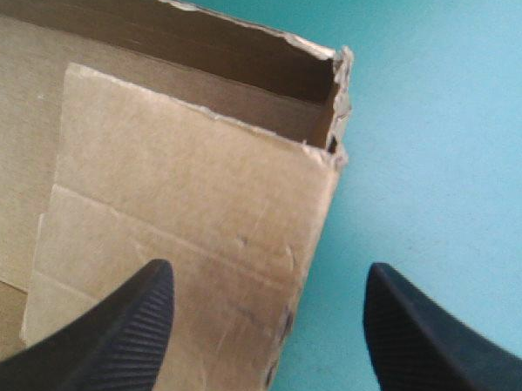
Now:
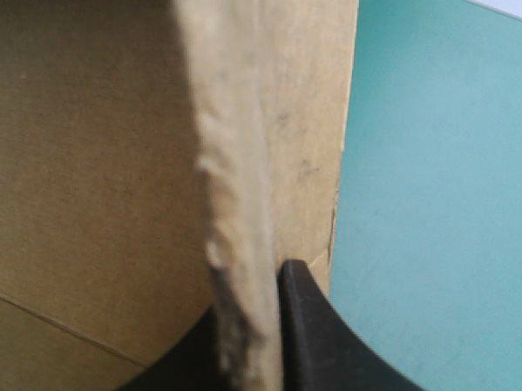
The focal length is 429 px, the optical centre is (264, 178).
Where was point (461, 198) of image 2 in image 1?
[434, 66]
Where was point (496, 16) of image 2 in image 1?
out of view
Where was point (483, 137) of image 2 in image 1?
out of view
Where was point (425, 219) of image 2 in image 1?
[382, 90]
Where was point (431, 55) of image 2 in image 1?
out of view
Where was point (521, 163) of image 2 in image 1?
out of view
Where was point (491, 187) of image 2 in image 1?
[478, 55]
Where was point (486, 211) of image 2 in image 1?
[462, 85]
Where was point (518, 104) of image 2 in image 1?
out of view
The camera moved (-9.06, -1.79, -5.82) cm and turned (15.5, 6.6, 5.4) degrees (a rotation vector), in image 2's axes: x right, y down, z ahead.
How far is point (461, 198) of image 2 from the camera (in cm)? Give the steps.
Match in image 1: (434, 66)
Lens distortion: small
Corrected for the turn = (434, 66) rotated by (-15.5, -6.6, -5.4) degrees = (369, 174)
Disparity in x = 369 − 461 = -92 px
Pixels from centre = 369 − 264 = 105 px
Depth = (focal length × move right − pixels from centre × move ahead) / disparity = (429 × (-9.06) − 105 × (-5.82)) / (-92) = (-3886.74 − (-611.1)) / (-92) = -3275.64 / (-92) = 35.6 cm
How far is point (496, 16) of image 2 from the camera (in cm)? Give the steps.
Match in image 1: out of view, so can't triangulate
Estimated depth ≈ 43.4 cm
